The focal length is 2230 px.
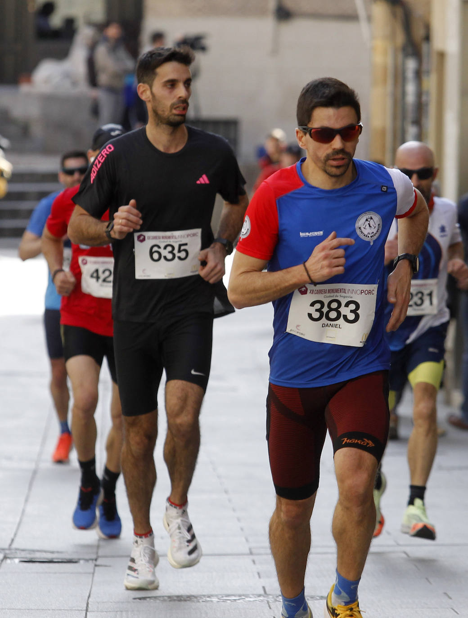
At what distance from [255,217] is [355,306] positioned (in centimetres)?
47

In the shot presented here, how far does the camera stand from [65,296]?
11.8 metres

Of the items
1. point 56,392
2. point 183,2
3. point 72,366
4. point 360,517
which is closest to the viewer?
point 360,517

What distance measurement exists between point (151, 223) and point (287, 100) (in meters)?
44.1

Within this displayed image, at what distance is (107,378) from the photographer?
2162 cm

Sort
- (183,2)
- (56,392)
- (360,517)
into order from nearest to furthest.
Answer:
1. (360,517)
2. (56,392)
3. (183,2)

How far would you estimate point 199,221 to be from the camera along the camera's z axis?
969 cm

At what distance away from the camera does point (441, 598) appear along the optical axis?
31.6 feet

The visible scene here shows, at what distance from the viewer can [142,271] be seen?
31.2ft

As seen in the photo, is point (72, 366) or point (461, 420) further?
point (461, 420)

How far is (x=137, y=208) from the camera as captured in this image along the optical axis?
31.0ft

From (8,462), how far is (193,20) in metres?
38.1

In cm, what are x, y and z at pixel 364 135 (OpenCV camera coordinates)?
(296, -395, 5084)

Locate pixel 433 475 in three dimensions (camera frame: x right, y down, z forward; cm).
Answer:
(132, 110, 1473)

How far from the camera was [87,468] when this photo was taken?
38.2ft

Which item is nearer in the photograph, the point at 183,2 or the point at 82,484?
the point at 82,484

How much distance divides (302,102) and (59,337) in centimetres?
750

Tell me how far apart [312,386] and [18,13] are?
4674 centimetres

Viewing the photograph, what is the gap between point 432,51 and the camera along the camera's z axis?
21031 mm

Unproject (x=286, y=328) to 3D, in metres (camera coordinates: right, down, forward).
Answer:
(0.19, 0.07, 8.04)

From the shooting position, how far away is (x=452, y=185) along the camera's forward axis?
61.5ft

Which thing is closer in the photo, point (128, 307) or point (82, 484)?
point (128, 307)

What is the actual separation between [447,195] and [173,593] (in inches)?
387
